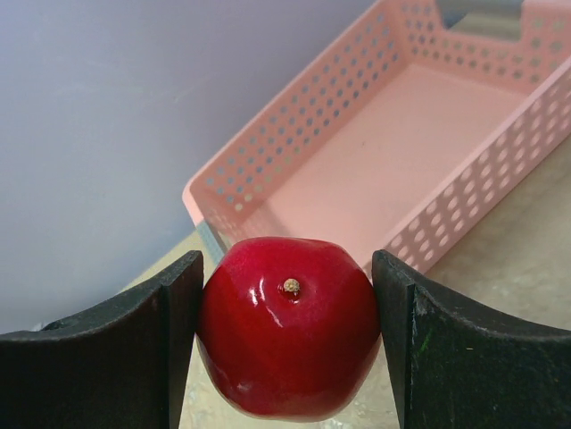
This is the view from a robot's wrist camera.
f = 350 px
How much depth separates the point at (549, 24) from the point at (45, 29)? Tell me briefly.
7.0 cm.
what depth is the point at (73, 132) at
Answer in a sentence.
The depth is 36.1 cm.
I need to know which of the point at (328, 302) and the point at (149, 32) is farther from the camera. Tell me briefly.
The point at (149, 32), I'd say.
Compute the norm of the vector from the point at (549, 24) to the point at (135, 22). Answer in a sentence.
It's about 33.7 cm.
